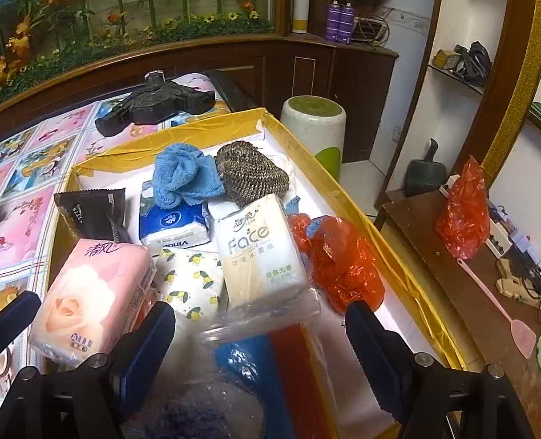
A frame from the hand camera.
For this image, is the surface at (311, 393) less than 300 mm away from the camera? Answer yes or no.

Yes.

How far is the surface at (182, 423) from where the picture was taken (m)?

0.096 m.

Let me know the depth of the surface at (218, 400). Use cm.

10.6 cm.

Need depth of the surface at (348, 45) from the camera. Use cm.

110.9 cm.

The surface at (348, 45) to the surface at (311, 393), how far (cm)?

140.0 cm.

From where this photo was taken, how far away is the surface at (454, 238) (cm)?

76.6 cm.

